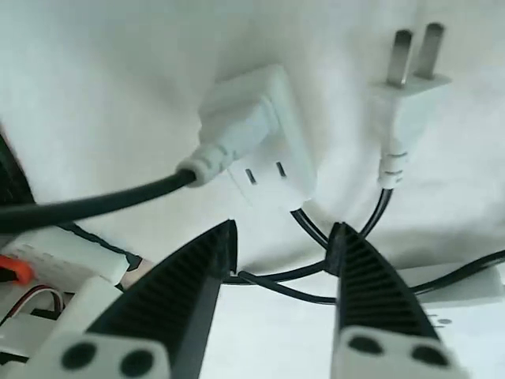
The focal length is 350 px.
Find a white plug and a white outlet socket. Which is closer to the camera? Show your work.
White plug: pixel (405, 99), depth: about 11.8 cm
White outlet socket: pixel (276, 175), depth: about 14.4 cm
Comparison: 11.8 < 14.4
Closer to the camera: white plug
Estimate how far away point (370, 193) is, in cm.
14.6
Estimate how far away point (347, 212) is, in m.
0.15
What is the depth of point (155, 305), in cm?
8.9
